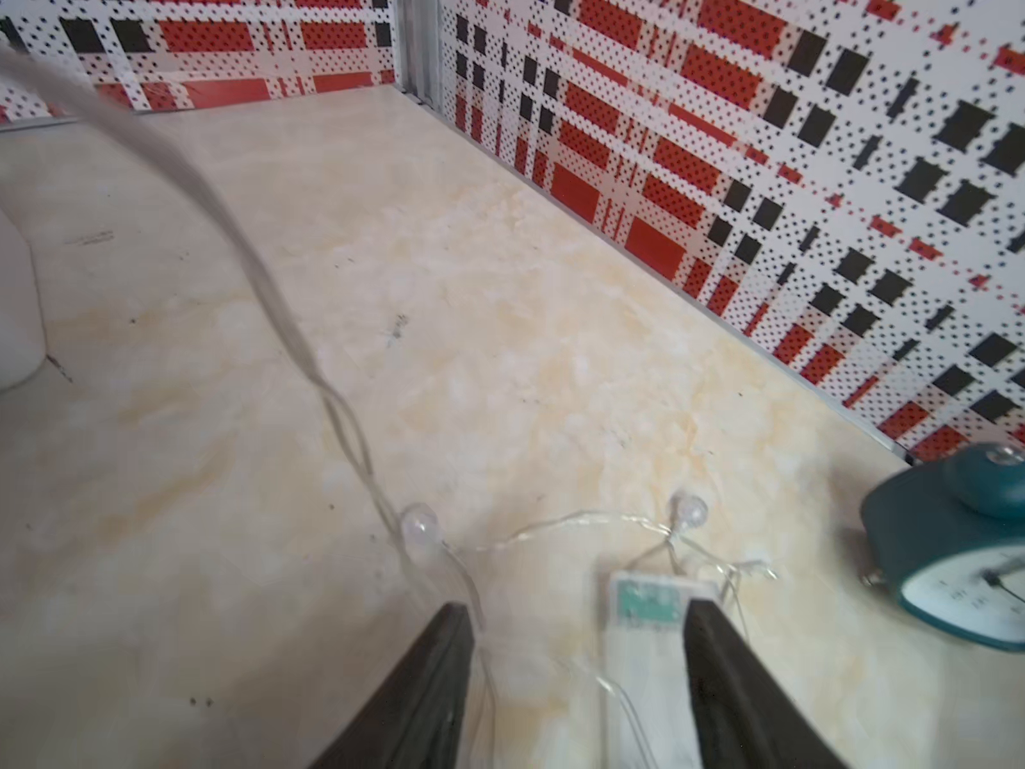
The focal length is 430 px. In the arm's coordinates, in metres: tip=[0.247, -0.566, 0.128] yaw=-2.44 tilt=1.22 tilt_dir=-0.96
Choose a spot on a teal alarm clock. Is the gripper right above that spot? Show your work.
Teal alarm clock: pixel (998, 551)
Spot straight below the gripper: (513, 708)
Gap right in the picture ~ 0.206 m
Gap up in the picture ~ 0.050 m
Picture right, in the arm's axes = (cos(yaw), sin(yaw)) = (cos(-2.44), sin(-2.44)) = (-0.764, -0.645)
Picture up, in the arm's axes = (-sin(yaw), cos(yaw)) = (0.645, -0.764)
Move = gap right * picture right + gap up * picture up = 0.206 * (-0.764, -0.645) + 0.050 * (0.645, -0.764) = (-0.125, -0.171) m
Target = tip + move = (0.247, -0.566) + (-0.125, -0.171) = (0.122, -0.737) m
Distance to move = sqrt((-0.125)**2 + (-0.171)**2) = 0.212 m
Lined up (within 0.02 m)? 0.212 >= 0.02, so no
